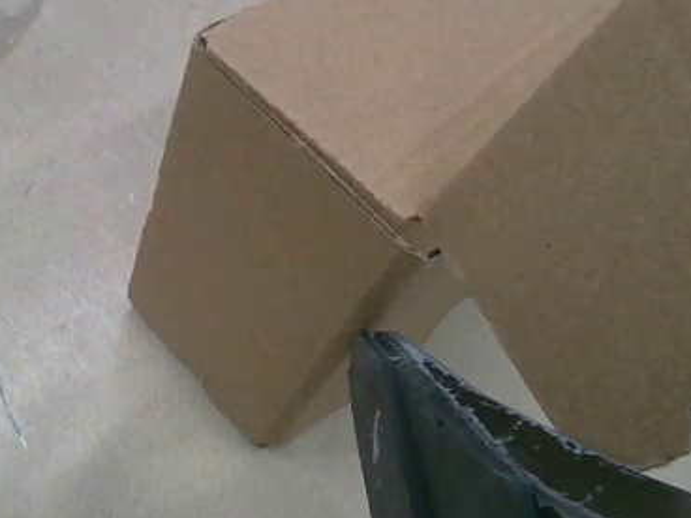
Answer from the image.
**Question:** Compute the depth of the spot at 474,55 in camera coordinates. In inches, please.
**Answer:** 6 inches

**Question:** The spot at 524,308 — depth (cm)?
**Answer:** 11 centimetres

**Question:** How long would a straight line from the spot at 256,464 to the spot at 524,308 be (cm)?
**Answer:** 11 centimetres

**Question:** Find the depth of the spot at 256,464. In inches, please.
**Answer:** 8 inches

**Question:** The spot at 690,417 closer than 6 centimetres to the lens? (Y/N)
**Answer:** N

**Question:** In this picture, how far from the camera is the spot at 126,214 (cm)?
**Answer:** 22 centimetres

